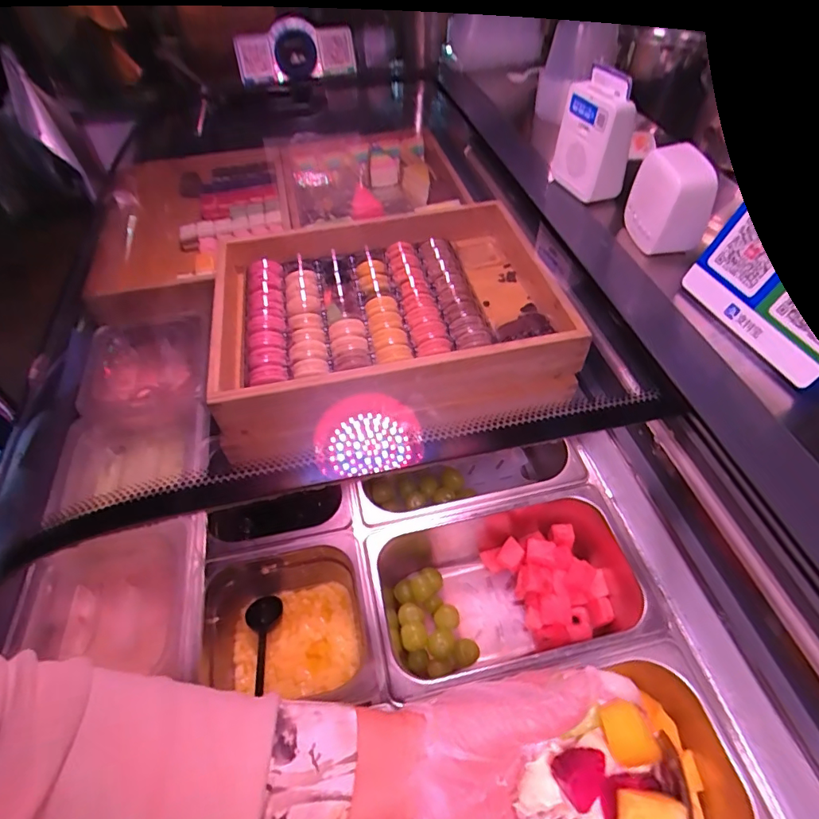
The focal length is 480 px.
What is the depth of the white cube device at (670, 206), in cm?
52.2
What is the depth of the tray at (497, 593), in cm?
51.6
